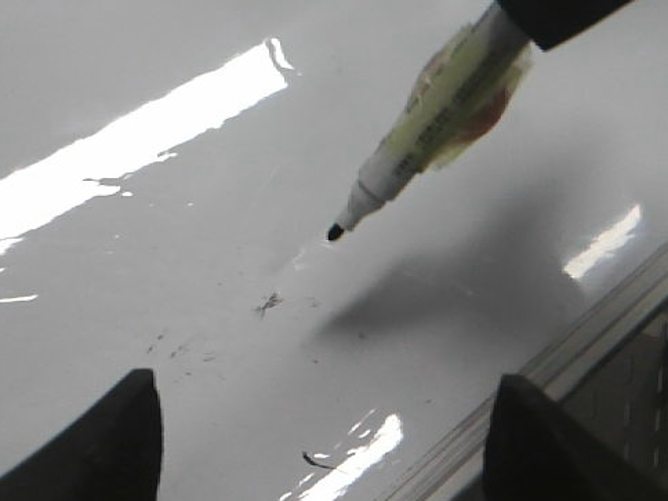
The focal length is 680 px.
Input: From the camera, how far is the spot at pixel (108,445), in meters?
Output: roughly 0.088 meters
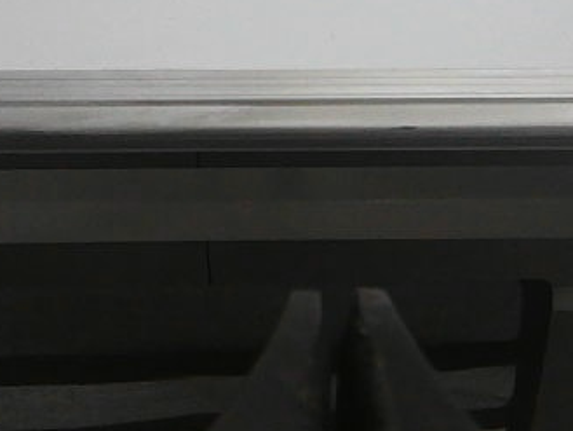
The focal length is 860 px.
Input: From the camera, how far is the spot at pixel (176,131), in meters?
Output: roughly 0.245 meters
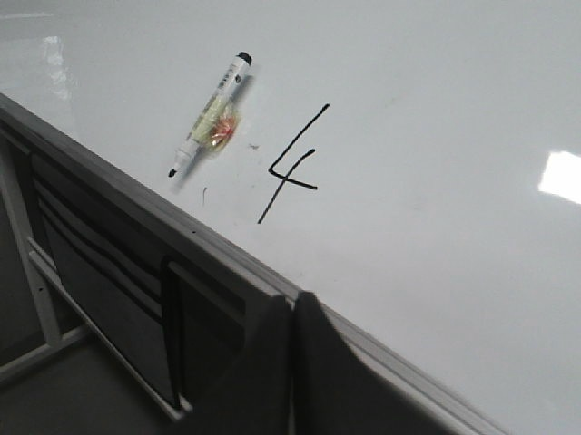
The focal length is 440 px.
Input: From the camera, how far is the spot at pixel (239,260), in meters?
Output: roughly 0.342 meters
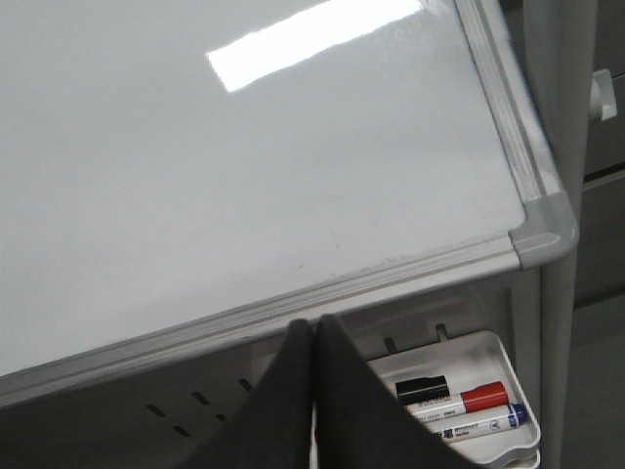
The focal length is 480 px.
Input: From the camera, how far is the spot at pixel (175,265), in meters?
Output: roughly 0.273 meters
